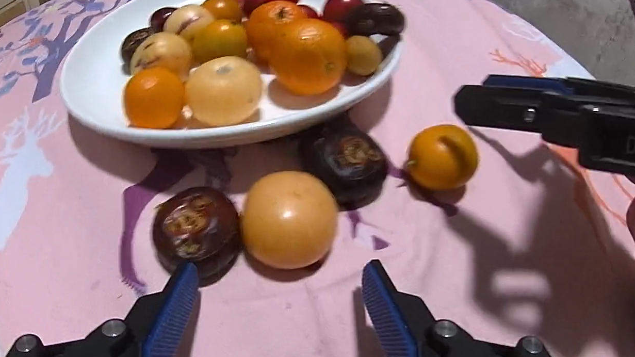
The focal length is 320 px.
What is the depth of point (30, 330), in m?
0.108
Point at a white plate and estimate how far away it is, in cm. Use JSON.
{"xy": [92, 79], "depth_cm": 20.0}
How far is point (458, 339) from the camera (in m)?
0.067
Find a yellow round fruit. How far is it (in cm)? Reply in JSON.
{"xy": [224, 90], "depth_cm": 15.4}
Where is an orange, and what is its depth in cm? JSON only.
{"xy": [442, 160], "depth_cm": 14.3}
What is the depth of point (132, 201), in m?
0.156
